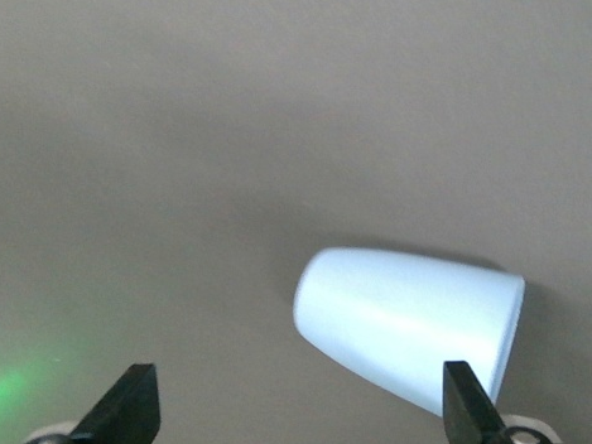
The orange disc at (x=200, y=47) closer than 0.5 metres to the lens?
I'd need a view that shows the orange disc, and this one doesn't.
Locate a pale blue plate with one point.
I don't see a pale blue plate.
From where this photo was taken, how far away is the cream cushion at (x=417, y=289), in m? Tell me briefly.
This image doesn't seem to have a cream cushion in it.
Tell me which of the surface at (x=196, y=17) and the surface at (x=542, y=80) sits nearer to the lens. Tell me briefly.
It's the surface at (x=542, y=80).
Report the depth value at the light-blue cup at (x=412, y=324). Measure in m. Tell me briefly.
It's about 0.225 metres away.
